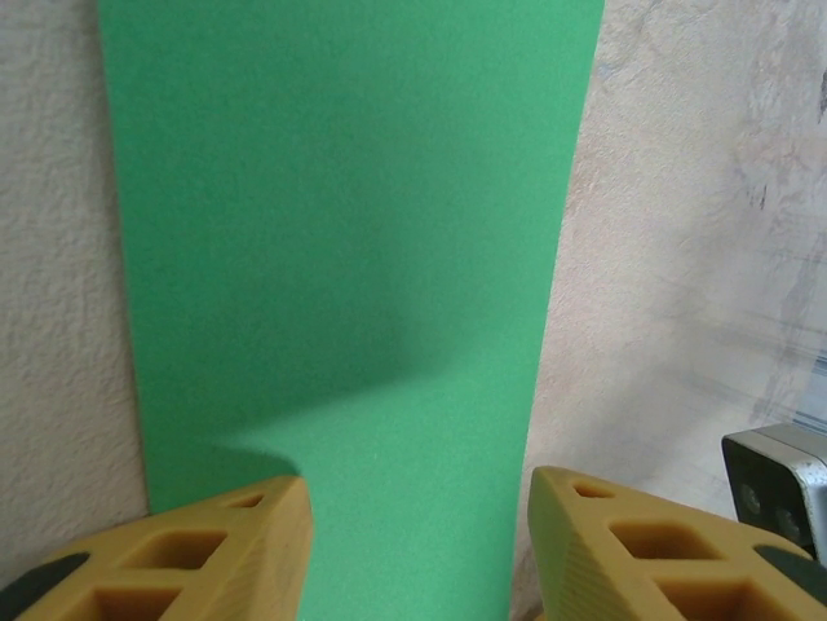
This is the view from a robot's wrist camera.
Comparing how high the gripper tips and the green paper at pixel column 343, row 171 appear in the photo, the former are lower.
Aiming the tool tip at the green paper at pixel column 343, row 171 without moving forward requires 1.1 centimeters to the left and 5.6 centimeters up.
